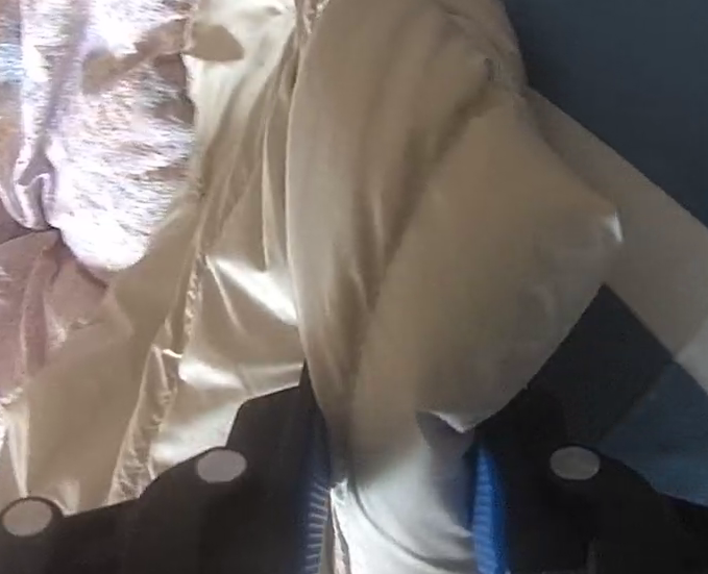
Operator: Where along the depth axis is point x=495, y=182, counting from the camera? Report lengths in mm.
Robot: About 105 millimeters from the camera.
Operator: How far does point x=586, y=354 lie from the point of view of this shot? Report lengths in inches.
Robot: Roughly 6.2 inches from the viewpoint.
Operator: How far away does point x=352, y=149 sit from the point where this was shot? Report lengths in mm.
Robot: That's 114 millimeters.
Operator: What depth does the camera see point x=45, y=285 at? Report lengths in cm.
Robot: About 44.9 centimeters.
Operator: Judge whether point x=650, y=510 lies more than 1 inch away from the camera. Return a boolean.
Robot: true
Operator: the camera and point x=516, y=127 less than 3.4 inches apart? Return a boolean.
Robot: false
